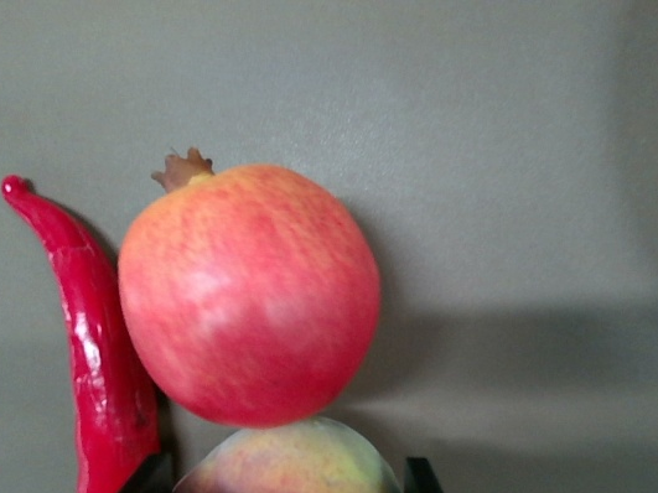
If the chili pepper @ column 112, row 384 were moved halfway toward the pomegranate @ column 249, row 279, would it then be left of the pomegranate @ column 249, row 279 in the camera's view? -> yes
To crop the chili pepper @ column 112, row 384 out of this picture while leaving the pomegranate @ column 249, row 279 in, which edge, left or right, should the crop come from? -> left
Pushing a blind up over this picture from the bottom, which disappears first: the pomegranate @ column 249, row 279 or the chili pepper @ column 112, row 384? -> the chili pepper
